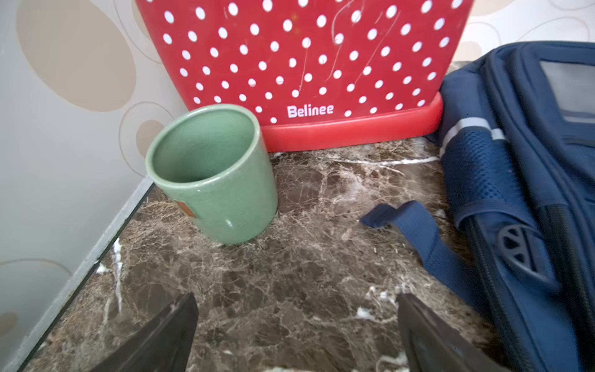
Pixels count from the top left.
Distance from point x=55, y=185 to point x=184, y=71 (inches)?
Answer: 6.8 inches
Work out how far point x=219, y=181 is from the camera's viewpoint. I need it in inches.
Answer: 4.8 inches
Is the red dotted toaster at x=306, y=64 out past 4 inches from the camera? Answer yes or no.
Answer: Yes
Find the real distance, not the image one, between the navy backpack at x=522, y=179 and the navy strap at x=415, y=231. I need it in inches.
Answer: 3.5 inches
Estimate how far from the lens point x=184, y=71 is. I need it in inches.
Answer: 6.9 inches
